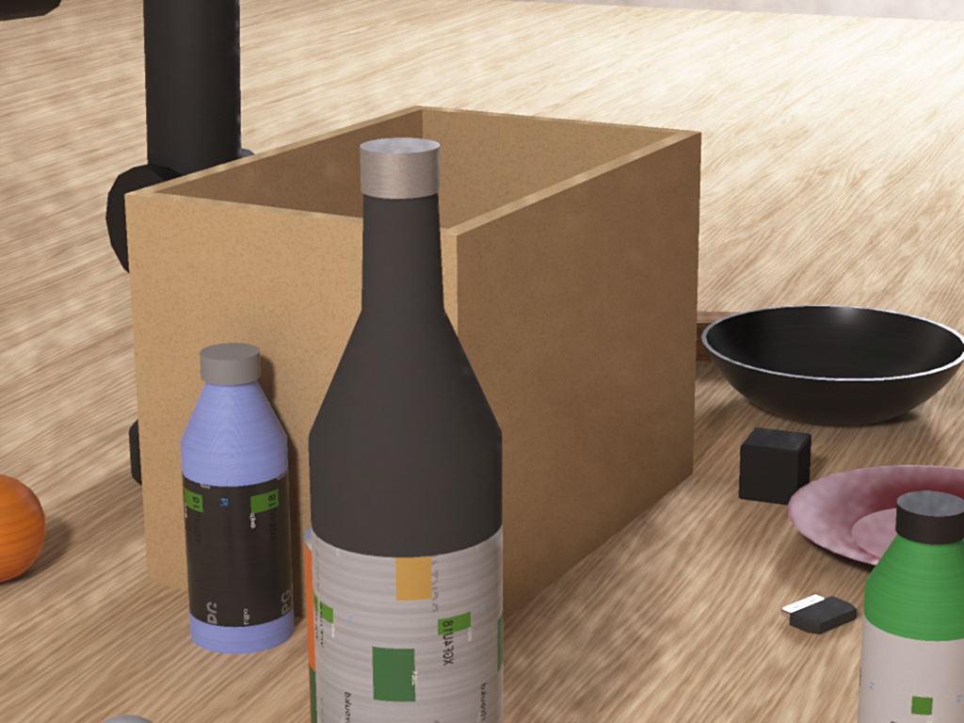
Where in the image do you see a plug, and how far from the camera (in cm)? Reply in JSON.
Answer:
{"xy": [819, 614], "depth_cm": 104.9}

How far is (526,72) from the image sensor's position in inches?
110.89

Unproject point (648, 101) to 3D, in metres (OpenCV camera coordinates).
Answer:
(0.214, -0.336, 2.583)

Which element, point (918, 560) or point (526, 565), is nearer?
point (918, 560)

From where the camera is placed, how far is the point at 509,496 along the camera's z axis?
3.431 ft

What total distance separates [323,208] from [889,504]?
1.258 ft

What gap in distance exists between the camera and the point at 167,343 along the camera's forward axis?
1062 mm

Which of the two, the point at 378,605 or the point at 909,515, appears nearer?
the point at 378,605

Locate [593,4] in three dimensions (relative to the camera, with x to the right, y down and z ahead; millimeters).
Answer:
(197, -630, 3527)

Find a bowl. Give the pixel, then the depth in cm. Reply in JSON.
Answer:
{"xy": [834, 356], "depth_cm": 145.3}

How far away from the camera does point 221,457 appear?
3.258 feet

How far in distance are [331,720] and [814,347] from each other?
74.3cm

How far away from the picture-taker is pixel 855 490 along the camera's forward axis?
120.8 cm

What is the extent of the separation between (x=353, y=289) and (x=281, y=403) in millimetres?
81

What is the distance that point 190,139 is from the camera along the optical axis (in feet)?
3.885

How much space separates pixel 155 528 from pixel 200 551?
0.309ft

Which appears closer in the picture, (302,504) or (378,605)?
(378,605)

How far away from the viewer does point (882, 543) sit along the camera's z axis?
114.9 cm

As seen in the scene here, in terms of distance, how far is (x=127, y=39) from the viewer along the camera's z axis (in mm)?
3154
